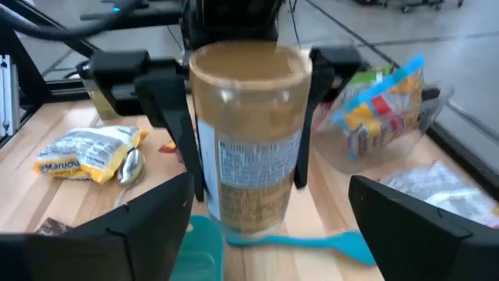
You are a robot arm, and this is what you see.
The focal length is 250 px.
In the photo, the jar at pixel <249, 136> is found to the left of the gripper.
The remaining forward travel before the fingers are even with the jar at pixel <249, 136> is 1.1 cm.
